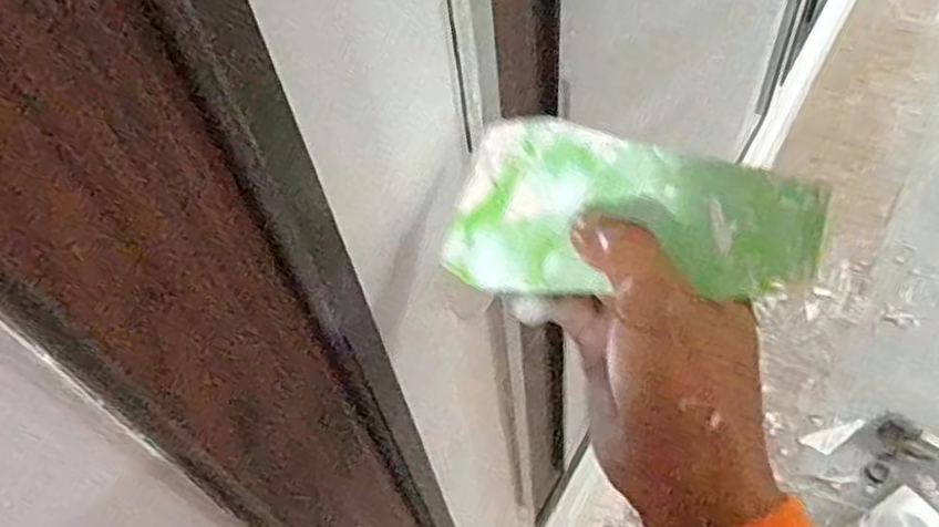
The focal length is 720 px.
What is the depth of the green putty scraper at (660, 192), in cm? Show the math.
Endpoints: (462, 189), (812, 275)
Real size ≈ 14.7 cm
Apparent size = sqrt((812 - 462)^2 + (275 - 189)^2) = 360 px
Depth = focal length * real size / apparent size = 720 * 14.7 / 360 = 29.4 cm
